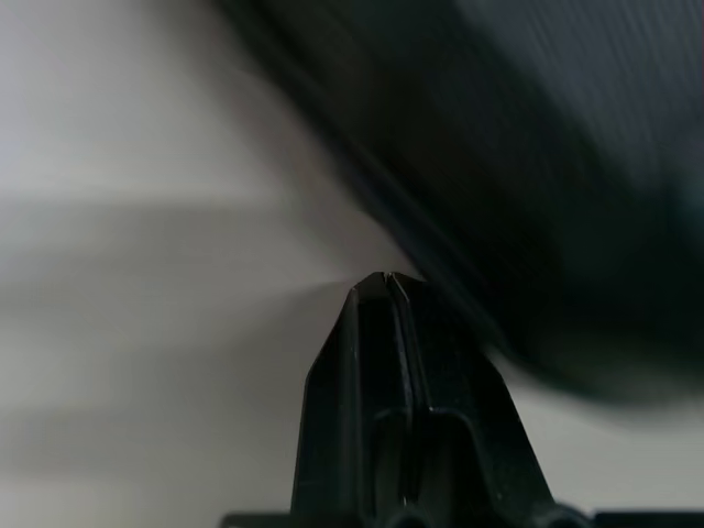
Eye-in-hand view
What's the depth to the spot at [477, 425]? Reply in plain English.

Looking through the camera, the spot at [477, 425] is about 5.8 cm away.

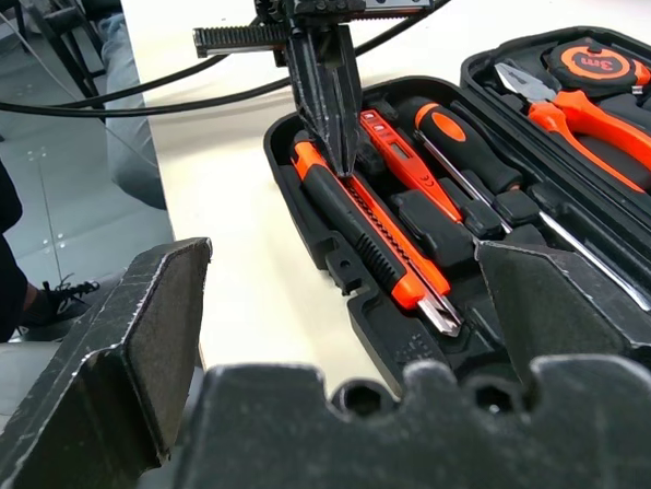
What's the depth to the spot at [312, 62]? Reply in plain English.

Looking through the camera, the spot at [312, 62] is about 21.9 cm away.

